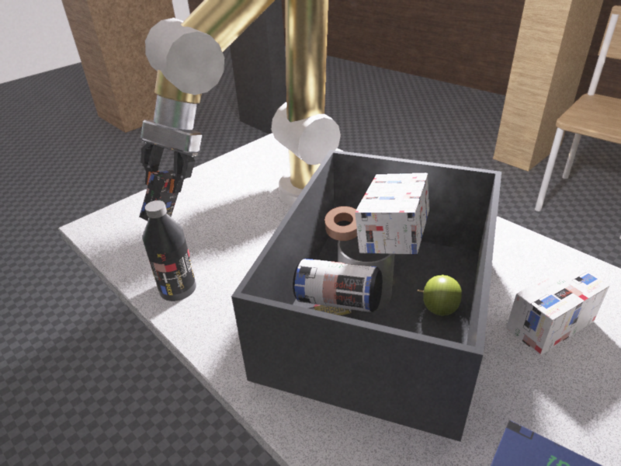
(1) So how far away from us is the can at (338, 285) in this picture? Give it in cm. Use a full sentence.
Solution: In camera coordinates, the can at (338, 285) has a depth of 70.4 cm.
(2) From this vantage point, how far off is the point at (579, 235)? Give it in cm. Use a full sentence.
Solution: Along the camera's viewing axis, the point at (579, 235) is 224.0 cm out.
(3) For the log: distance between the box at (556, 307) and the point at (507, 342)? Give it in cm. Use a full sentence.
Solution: The distance separating the box at (556, 307) and the point at (507, 342) is roughly 9.3 cm.
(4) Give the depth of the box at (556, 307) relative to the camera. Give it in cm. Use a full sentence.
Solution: The distance from the camera to the box at (556, 307) comes out to 69.9 cm.
